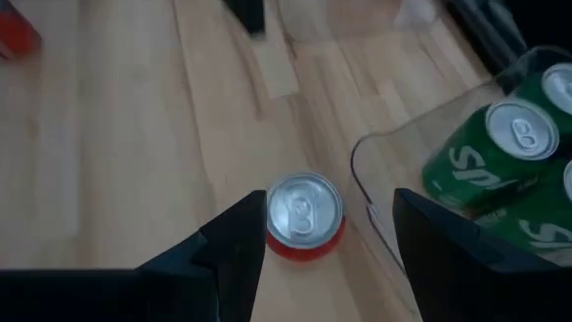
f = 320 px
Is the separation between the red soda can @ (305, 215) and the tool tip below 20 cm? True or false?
True
